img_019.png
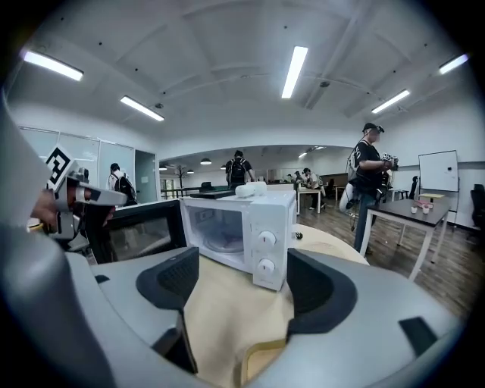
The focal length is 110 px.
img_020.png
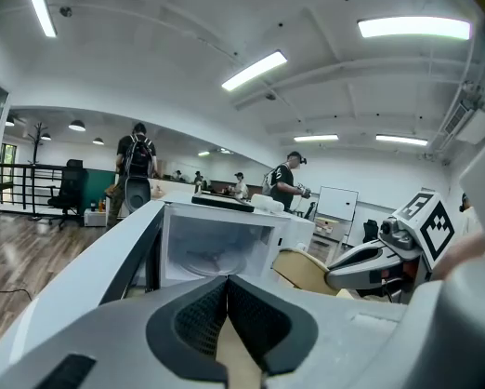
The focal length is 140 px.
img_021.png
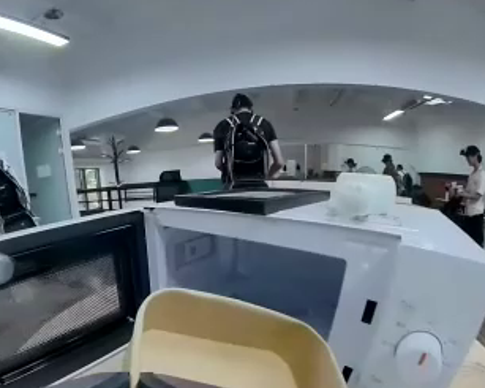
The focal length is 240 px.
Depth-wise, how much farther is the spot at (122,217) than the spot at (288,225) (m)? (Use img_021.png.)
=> How much farther the spot at (122,217) is than the spot at (288,225) from the camera: 0.08 meters.
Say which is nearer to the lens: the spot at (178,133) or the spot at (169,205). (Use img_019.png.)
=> Comparing the spot at (178,133) with the spot at (169,205), the nearer to the camera is the spot at (169,205).
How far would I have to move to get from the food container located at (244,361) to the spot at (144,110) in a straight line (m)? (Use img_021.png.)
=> The distance from the food container located at (244,361) to the spot at (144,110) is 3.85 meters.
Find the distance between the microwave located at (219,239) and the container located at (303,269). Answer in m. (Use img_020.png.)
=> The segment joining the microwave located at (219,239) and the container located at (303,269) has a length of 0.46 meters.
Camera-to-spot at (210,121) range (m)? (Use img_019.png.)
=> The spot at (210,121) is at a depth of 3.25 meters.
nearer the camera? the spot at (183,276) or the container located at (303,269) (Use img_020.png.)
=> Between the spot at (183,276) and the container located at (303,269), the one more in the foreground is the container located at (303,269).
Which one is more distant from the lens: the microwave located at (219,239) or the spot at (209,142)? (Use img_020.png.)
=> Comparing how far the microwave located at (219,239) and the spot at (209,142) are from the camera, the farther is the spot at (209,142).
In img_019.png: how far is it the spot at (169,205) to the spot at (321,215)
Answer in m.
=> Between the spot at (169,205) and the spot at (321,215), the distance is 3.76 meters.
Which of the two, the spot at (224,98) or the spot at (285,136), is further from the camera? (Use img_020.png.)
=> Of the spot at (224,98) and the spot at (285,136), the more remote from the camera is the spot at (285,136).
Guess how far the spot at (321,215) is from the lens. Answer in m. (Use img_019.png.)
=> Measured from the camera, the spot at (321,215) is 3.00 meters away.
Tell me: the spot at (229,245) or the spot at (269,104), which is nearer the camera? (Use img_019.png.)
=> Comparing the spot at (229,245) with the spot at (269,104), the nearer to the camera is the spot at (229,245).
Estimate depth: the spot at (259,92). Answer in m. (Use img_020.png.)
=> The depth of the spot at (259,92) is 2.93 meters.
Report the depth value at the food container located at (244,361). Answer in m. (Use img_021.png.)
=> The distance between the lens and the food container located at (244,361) is 0.15 meters.
